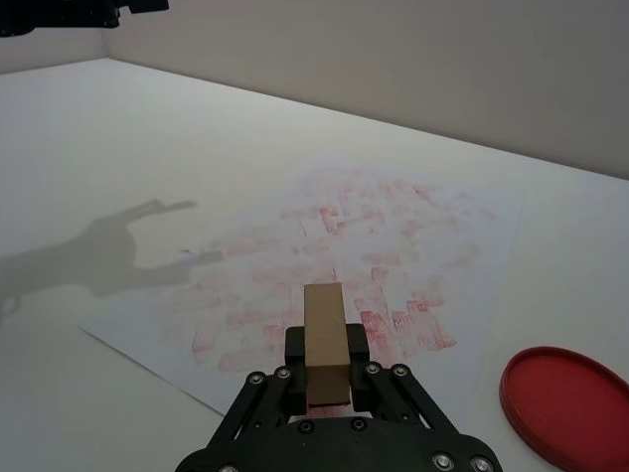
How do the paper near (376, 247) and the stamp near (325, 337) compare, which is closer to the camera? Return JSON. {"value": "stamp"}
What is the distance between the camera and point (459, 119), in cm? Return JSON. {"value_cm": 48.8}
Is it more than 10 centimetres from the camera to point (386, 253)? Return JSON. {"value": true}
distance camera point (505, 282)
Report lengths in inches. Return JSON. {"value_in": 10.3}
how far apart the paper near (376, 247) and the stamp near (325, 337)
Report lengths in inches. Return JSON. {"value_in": 5.5}
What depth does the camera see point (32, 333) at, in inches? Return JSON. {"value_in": 8.4}
